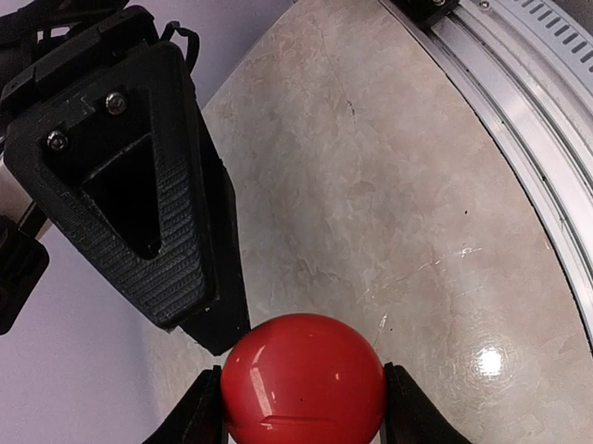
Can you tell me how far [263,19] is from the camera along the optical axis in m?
0.504

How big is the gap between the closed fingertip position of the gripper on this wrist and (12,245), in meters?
0.123

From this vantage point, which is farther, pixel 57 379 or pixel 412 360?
pixel 57 379

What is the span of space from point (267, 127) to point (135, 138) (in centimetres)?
34.2

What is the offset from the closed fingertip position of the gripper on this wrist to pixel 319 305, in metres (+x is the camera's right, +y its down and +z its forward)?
(0.020, 0.031, 0.221)

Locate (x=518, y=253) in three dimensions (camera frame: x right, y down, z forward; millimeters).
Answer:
(155, 22, 193)

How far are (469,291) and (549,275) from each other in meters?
0.063

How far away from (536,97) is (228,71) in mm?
546

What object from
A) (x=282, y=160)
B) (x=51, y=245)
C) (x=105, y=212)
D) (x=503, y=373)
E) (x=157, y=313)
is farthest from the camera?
(x=51, y=245)

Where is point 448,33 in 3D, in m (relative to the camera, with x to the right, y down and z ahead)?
(0.142, -0.177, 0.248)

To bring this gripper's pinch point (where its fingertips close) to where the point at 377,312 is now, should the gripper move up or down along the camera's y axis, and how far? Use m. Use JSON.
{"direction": "down", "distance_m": 0.026}

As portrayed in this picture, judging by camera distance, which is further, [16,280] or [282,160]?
[282,160]

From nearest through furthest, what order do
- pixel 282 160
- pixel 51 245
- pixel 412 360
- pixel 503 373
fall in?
pixel 503 373, pixel 412 360, pixel 282 160, pixel 51 245

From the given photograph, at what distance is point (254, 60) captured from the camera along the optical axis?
474 millimetres

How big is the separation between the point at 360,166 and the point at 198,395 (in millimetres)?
263

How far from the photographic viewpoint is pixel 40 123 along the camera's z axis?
0.074 m

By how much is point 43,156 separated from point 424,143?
264 millimetres

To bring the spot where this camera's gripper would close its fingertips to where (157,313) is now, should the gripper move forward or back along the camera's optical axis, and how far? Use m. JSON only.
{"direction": "back", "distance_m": 0.023}

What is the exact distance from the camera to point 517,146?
20.1cm

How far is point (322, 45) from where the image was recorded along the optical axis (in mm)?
367

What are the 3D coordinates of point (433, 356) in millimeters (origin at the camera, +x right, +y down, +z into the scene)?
(106, 105, 226)

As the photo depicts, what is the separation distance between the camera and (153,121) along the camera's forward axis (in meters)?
0.083

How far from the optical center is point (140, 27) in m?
0.090

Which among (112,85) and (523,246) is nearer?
(112,85)

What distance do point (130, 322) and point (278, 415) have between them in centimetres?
71.5

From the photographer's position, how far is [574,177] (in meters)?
0.168

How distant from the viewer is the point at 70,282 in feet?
1.954
